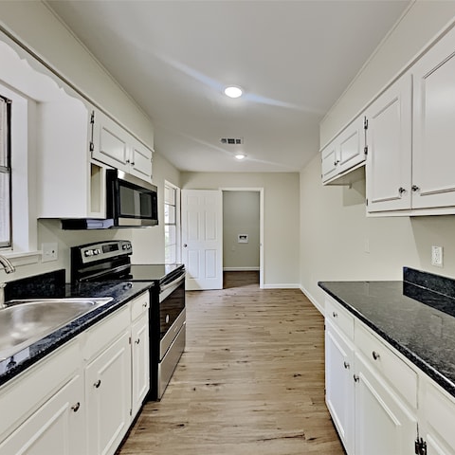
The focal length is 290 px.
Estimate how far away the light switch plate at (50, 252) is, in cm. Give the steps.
Opposite edges: (49, 242), (49, 261)
Physical size ≈ 12.1 cm
Size in the image = 261 - 242 = 19 px
Depth = focal length * physical size / size in the image = 290 * 12.1 / 19 = 184.7 cm
